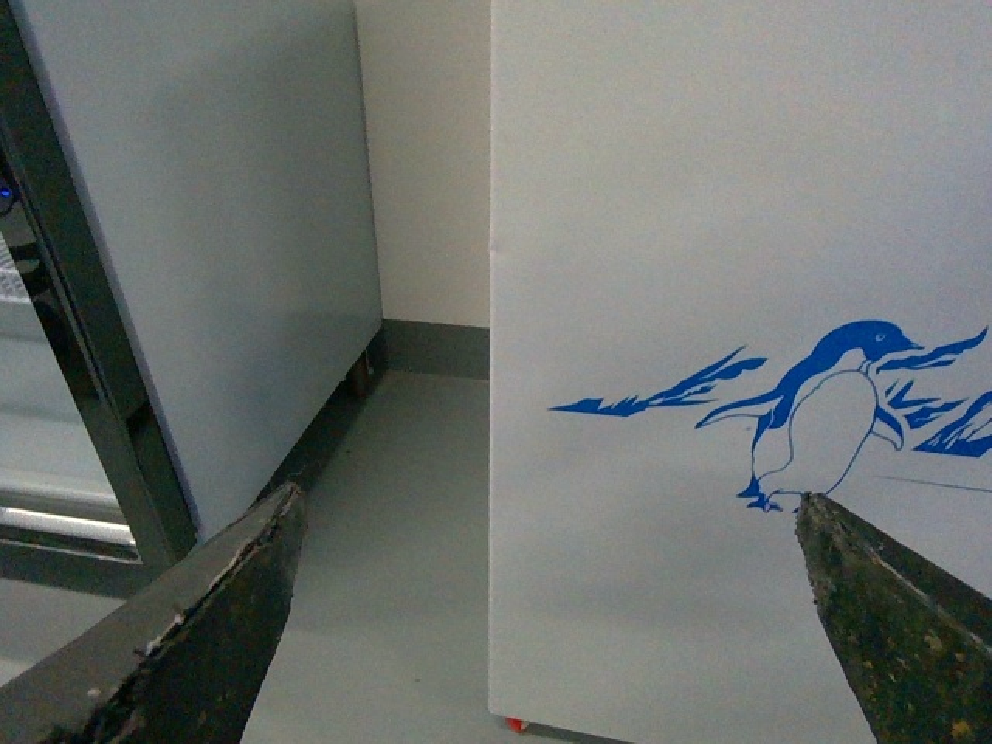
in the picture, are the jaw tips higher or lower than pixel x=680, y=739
Higher.
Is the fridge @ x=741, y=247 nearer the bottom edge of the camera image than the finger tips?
No.
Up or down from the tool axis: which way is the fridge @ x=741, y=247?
Down.
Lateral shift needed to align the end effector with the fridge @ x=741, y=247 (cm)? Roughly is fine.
Right: 11 cm.
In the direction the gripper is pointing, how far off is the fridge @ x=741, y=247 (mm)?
~211 mm.
